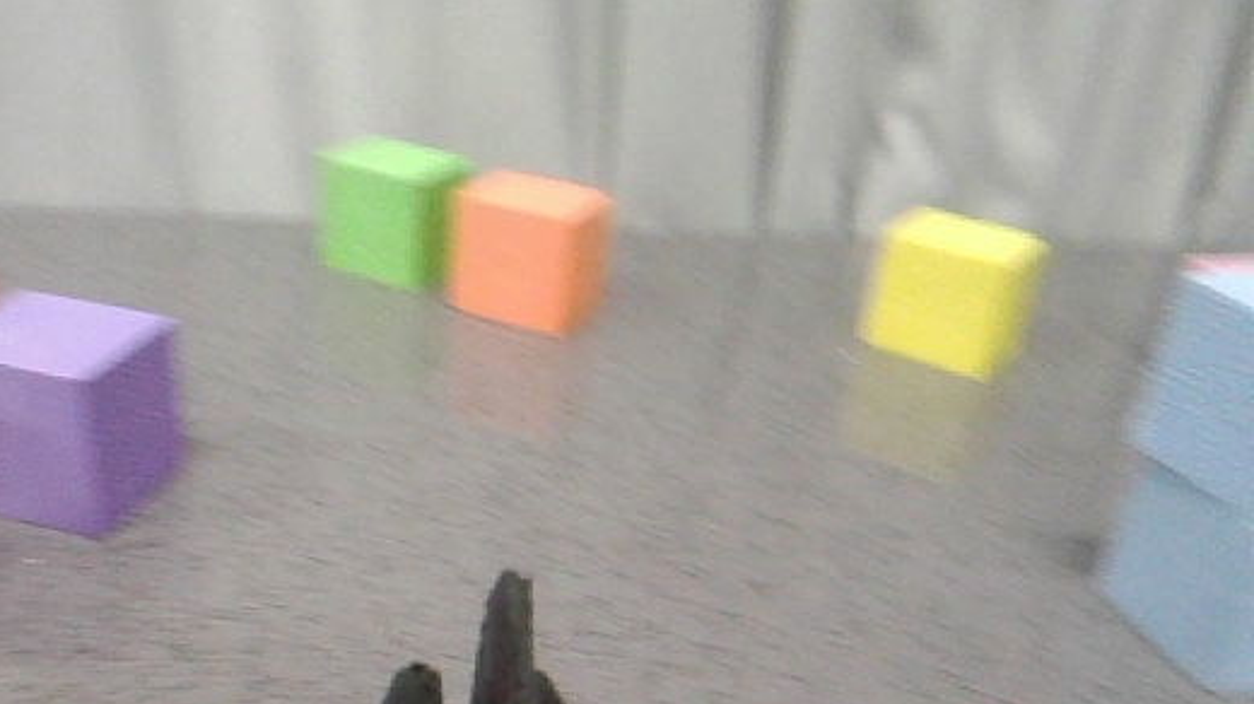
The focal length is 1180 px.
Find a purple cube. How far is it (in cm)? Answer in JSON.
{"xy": [51, 386], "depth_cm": 38.4}
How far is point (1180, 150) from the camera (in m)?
0.81
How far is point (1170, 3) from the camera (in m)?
0.76
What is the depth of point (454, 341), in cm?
59.1
